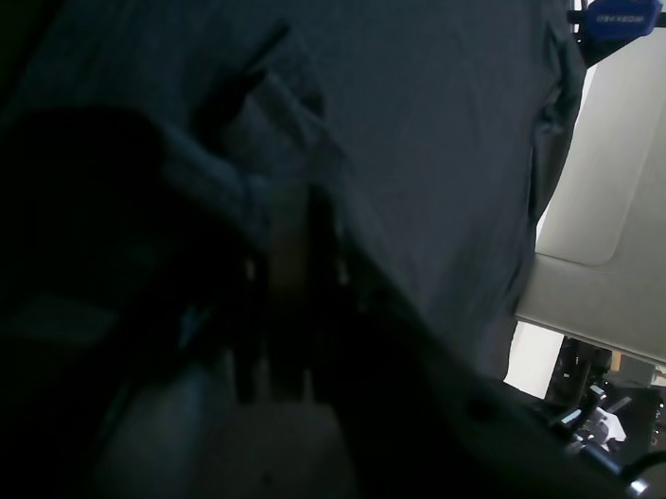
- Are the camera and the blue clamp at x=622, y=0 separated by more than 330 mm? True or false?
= true
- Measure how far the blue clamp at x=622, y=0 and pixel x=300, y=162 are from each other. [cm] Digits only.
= 61.0
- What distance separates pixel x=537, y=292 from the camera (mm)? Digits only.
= 868
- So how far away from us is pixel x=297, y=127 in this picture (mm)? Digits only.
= 218
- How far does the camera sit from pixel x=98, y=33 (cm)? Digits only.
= 13.4
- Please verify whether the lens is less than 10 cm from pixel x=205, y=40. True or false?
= false
